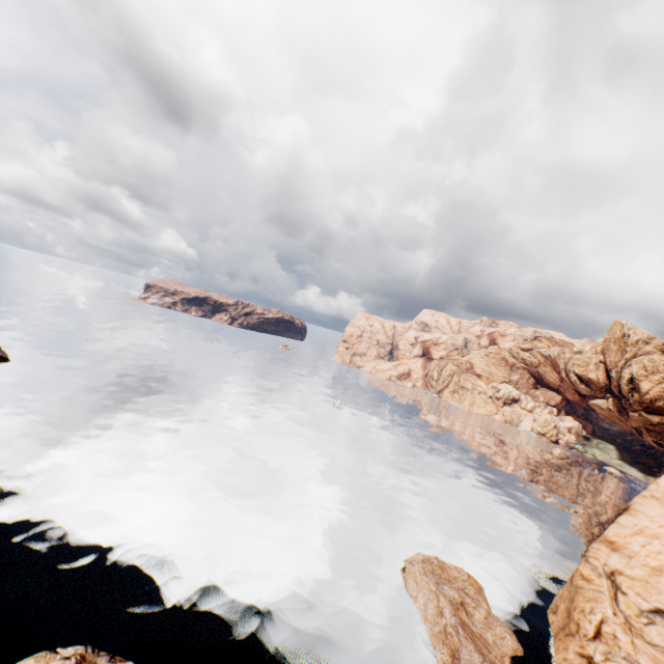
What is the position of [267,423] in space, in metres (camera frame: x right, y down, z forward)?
(-11.71, 16.58, 59.94)

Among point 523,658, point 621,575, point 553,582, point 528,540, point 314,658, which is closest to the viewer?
point 314,658

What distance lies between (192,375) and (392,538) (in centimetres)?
5675

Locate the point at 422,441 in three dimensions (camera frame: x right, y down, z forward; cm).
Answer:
(2063, 2487, 7544)

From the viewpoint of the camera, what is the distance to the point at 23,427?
38.2 metres

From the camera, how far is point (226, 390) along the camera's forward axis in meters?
72.1

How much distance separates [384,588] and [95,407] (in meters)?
44.6

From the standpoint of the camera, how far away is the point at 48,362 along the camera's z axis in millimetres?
59562

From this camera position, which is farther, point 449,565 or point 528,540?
point 528,540

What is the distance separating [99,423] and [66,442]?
6.04 metres

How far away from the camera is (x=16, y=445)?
1369 inches

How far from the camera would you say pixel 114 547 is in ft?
85.7

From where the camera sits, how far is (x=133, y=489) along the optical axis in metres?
33.2

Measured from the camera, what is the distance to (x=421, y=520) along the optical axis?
4244cm

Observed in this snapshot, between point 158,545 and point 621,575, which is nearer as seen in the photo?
point 158,545

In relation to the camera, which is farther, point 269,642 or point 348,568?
point 348,568

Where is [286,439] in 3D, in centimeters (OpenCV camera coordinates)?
(-756, 1799, 5562)

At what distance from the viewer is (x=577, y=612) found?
1140 inches

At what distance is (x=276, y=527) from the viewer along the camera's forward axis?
33531 mm

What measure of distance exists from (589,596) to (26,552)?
151 feet

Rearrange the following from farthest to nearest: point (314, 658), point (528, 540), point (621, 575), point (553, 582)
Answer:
point (528, 540) → point (553, 582) → point (621, 575) → point (314, 658)

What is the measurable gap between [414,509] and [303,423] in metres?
27.1

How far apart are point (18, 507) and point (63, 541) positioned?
5.78 meters
